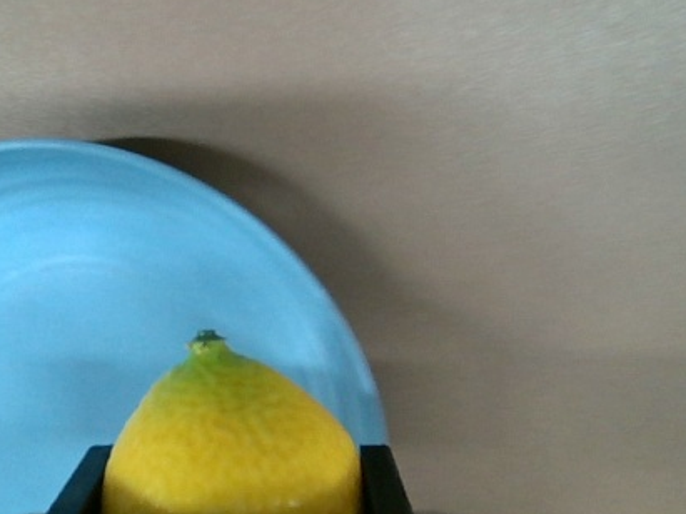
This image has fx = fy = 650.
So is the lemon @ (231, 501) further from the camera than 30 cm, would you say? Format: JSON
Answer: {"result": false}
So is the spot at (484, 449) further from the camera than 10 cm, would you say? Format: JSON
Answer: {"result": true}
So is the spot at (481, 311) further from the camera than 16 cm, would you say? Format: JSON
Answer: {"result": true}
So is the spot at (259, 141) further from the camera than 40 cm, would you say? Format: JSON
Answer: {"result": false}
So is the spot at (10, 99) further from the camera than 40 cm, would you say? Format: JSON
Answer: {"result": false}
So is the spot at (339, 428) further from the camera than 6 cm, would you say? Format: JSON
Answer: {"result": true}
